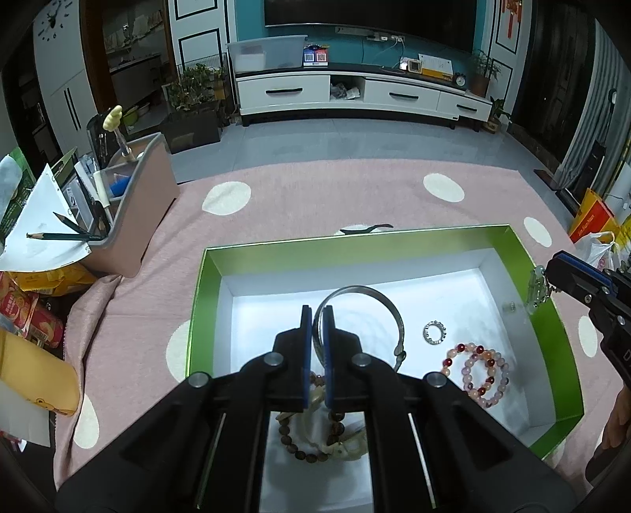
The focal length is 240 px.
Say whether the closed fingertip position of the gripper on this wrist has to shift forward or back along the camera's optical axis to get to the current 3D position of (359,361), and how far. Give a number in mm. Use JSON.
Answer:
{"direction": "back", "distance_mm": 52}

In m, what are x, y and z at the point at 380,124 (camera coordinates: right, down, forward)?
(0.466, -0.900, 1.522)

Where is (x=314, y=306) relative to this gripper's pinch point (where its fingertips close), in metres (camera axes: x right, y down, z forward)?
(-0.001, 0.015, 0.081)

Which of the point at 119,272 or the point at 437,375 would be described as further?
the point at 119,272

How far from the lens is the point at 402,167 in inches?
14.09

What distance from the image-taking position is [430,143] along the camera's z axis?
139.2cm

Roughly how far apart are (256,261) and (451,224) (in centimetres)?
25.1

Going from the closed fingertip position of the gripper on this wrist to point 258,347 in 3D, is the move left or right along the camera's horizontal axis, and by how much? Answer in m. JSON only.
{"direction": "left", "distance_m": 0.047}

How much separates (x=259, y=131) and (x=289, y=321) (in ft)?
4.972

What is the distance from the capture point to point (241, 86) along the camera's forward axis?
1.232m

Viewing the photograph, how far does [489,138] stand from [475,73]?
0.640 meters

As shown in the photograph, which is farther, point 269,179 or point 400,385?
point 269,179

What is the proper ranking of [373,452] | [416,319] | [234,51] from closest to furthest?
[373,452] → [416,319] → [234,51]

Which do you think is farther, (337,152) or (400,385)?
(337,152)

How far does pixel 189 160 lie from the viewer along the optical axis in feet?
4.051

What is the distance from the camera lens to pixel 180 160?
125.2 centimetres

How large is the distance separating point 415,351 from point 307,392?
5.92 inches

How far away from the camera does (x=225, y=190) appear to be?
320 millimetres

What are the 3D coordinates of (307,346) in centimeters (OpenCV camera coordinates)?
(-0.3, 3.7, 8.9)

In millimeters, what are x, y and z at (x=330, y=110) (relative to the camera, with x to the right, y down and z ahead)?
(103, -976, 1491)

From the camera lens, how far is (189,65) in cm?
121.6

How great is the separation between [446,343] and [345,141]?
1363 millimetres

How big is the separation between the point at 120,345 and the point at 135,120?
311.0cm

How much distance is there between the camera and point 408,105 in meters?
1.444

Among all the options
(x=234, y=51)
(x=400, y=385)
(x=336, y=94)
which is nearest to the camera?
(x=400, y=385)

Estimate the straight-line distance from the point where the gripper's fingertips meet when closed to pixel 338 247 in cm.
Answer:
6.1

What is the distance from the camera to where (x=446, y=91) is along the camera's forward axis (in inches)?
52.65
